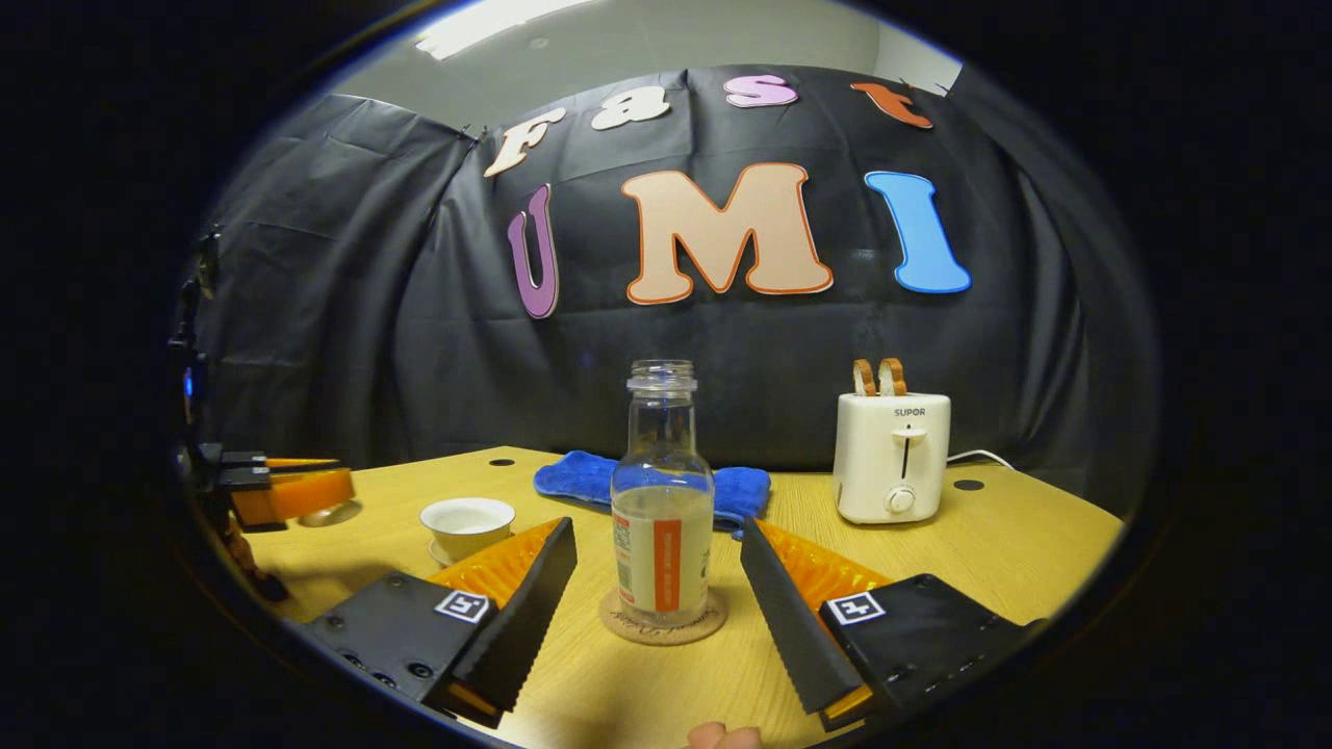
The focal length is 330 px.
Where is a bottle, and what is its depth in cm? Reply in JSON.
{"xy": [663, 487], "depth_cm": 18.8}
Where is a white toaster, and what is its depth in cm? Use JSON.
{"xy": [890, 459], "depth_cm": 31.2}
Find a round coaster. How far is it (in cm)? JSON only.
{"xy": [705, 625], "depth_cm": 19.6}
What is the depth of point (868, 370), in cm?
40.7
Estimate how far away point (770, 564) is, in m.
0.108
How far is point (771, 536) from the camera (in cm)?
12.9
